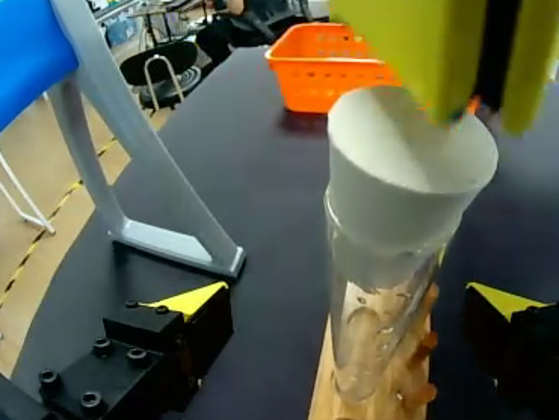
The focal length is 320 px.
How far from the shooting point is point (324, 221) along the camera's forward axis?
0.307m

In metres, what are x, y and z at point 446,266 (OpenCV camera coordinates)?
(0.141, 0.053, 0.248)

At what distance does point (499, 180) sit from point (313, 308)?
24.7cm

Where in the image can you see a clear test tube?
[375,315]

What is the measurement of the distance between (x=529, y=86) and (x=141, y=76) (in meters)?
1.269

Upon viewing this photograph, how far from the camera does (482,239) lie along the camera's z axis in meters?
0.256

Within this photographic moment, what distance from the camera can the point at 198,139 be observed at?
43.2 cm

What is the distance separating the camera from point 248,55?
61.8cm

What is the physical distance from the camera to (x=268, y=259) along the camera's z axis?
0.290m

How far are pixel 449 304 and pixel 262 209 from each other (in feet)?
0.658

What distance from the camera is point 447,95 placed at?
57 millimetres

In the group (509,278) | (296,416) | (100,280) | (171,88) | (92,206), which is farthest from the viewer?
(92,206)

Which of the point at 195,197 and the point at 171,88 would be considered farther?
the point at 171,88

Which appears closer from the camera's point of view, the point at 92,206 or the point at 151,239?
the point at 151,239

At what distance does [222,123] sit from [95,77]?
0.988 feet

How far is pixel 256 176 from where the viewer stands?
36.5 centimetres

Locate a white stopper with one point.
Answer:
(404, 179)

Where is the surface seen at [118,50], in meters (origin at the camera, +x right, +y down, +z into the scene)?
(-2.365, -2.069, 3.675)

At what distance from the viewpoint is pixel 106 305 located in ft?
0.916
